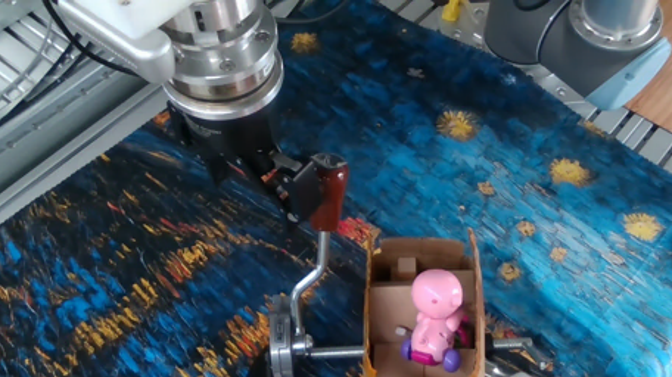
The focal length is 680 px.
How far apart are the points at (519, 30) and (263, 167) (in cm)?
53.2
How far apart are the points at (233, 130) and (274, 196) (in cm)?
8.5
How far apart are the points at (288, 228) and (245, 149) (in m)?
0.109
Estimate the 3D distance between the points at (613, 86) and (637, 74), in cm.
3.1
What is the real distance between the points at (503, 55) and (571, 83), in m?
0.124
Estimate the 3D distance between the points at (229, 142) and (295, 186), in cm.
6.3
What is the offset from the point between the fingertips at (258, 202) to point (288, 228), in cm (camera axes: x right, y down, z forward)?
3.2, 2.7, -2.9
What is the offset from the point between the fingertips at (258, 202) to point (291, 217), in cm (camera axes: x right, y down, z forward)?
3.7, 1.7, -4.4
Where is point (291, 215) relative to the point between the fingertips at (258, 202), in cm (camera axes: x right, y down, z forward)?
3.7, 1.6, -4.6
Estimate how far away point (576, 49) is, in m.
0.865
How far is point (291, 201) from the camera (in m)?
0.567
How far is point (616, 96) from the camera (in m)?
0.874
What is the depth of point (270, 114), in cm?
52.6
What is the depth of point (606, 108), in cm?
90.1
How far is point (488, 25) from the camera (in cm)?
99.2
